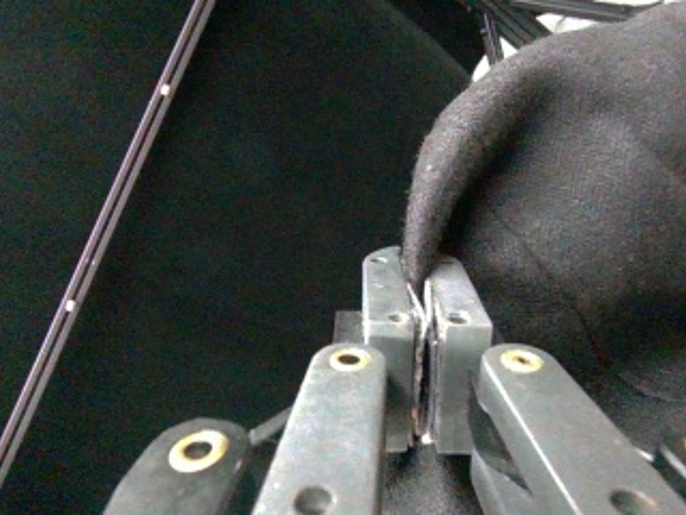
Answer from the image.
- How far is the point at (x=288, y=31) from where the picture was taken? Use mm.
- Roughly 1217 millimeters
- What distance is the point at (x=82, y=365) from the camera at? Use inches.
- Roughly 44.3 inches
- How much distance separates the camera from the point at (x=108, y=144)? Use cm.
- Roughly 106.6 centimeters
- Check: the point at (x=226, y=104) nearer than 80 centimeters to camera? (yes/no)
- No
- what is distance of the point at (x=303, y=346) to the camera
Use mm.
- Roughly 1344 millimeters
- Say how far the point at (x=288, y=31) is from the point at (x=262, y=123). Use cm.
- Roughly 25.0 centimeters
